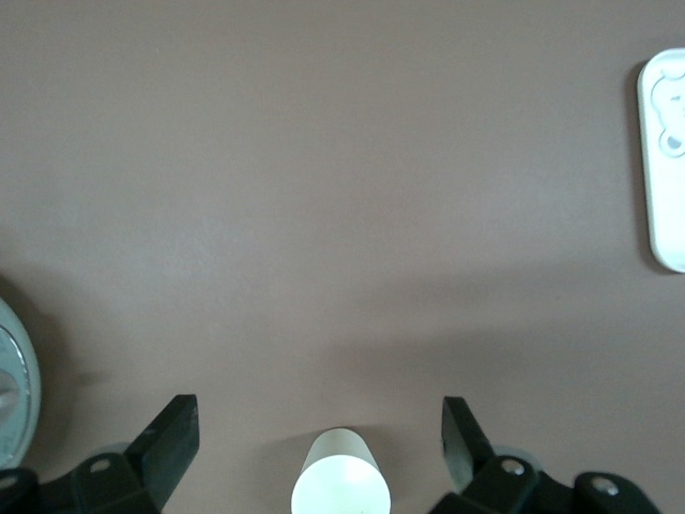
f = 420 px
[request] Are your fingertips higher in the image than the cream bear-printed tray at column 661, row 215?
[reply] Nope
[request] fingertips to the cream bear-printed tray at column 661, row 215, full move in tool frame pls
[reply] 32.9 centimeters to the right, 8.6 centimeters up and 26.0 centimeters forward
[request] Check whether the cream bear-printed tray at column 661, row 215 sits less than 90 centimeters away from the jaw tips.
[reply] Yep
